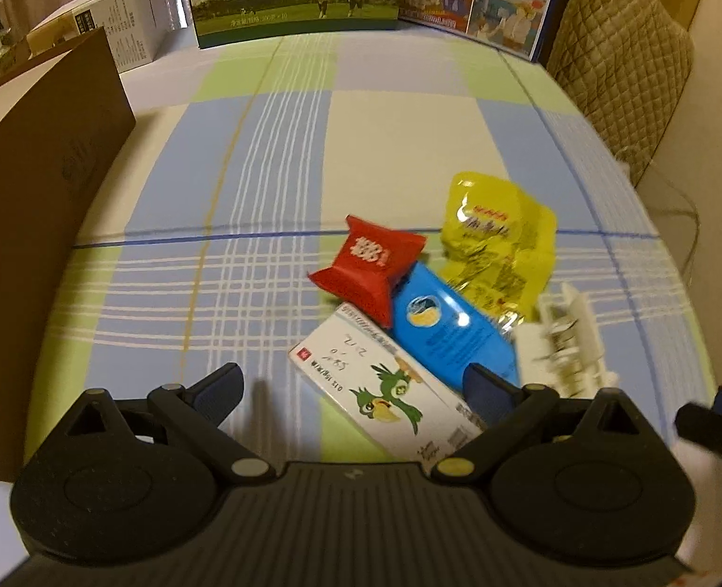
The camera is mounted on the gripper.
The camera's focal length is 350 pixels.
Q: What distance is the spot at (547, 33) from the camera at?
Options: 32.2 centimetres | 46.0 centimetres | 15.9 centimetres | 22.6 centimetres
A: 32.2 centimetres
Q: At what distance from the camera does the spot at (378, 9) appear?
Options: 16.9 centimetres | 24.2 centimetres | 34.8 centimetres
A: 34.8 centimetres
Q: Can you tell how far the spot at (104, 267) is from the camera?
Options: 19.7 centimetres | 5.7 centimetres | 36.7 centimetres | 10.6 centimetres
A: 19.7 centimetres
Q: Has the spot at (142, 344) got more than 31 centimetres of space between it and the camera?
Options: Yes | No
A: No
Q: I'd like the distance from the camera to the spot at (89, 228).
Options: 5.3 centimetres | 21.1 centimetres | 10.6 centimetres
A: 21.1 centimetres
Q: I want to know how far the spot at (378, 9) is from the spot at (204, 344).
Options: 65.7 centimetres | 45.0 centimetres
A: 45.0 centimetres
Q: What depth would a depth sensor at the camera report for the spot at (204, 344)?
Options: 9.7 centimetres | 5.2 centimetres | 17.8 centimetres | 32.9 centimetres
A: 17.8 centimetres
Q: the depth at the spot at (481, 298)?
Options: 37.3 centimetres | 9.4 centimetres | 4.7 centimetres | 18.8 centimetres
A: 18.8 centimetres
